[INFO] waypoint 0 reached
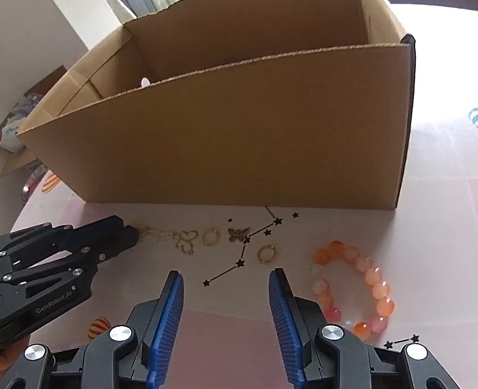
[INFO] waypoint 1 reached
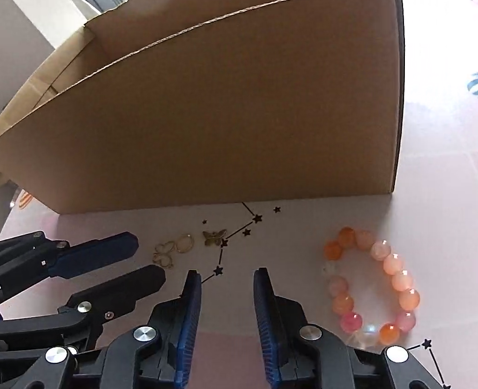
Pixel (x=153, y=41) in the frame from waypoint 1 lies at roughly 11.6 inches from the camera.
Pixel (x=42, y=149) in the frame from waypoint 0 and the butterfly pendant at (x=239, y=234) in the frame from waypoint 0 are 7.1 inches apart.
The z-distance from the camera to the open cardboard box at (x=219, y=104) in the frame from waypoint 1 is 4.2 inches.
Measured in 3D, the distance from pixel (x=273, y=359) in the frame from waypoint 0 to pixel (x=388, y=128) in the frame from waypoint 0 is 5.0 inches.
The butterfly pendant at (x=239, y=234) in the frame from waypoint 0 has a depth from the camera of 7.3 inches.
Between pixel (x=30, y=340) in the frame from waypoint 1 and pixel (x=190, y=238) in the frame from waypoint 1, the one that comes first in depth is pixel (x=30, y=340) in the frame from waypoint 1.
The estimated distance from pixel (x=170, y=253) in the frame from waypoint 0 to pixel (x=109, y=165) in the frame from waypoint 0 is 3.1 inches.
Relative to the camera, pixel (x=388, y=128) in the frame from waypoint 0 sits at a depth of 4.3 inches.
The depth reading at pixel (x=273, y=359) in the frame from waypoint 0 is 5.2 inches.
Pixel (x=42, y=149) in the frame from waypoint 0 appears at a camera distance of 7.8 inches.
